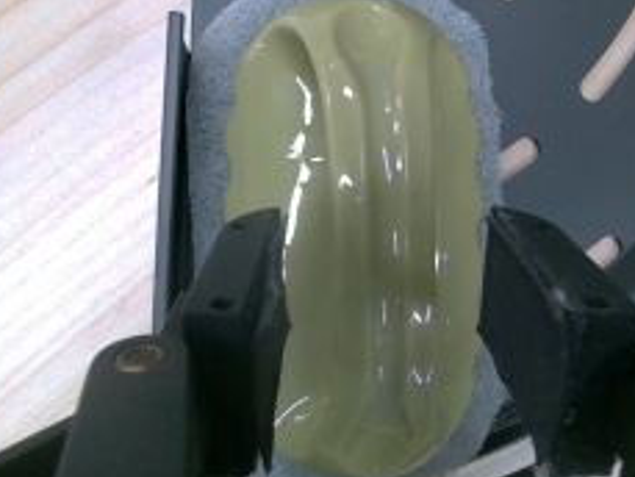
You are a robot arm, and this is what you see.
Euclidean the sponge near <350, 220>–point <428, 128> (inches) = 1.0
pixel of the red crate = No red crate in view.
camera-to-point <511, 287> distance (inches) = 3.5
